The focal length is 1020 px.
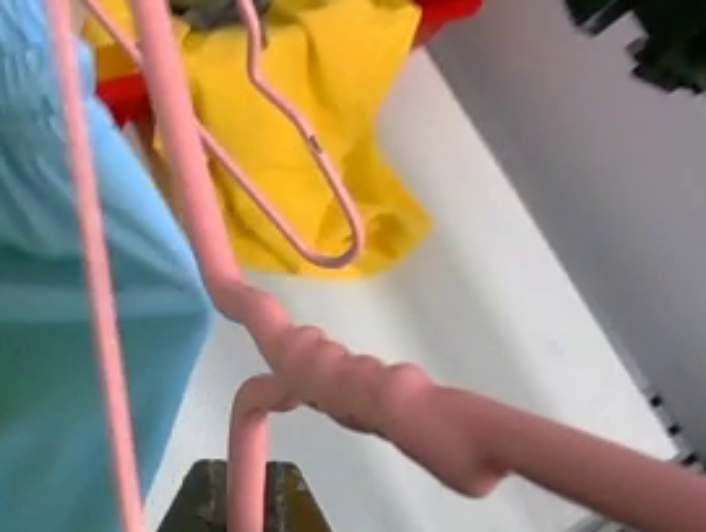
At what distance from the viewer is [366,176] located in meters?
0.851

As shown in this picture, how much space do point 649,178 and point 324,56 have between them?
33.7 cm

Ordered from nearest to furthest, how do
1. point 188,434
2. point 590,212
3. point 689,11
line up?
point 689,11 < point 188,434 < point 590,212

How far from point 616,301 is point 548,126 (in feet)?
0.599

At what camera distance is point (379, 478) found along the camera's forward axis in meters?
0.754

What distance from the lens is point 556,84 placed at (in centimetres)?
100.2

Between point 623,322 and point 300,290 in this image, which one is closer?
point 300,290

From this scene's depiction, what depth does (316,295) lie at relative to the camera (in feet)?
2.644

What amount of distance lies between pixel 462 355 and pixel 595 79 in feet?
0.991

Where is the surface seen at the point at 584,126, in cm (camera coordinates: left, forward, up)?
(-21.6, 99.0, 13.0)

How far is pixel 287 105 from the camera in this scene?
0.756 m

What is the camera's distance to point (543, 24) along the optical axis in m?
0.997

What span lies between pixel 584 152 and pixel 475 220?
145 millimetres

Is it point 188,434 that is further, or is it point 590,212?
point 590,212

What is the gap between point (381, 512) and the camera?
2.432 ft

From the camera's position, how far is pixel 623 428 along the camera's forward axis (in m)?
0.896

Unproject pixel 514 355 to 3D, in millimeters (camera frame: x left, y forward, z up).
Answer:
(-136, 876, -77)
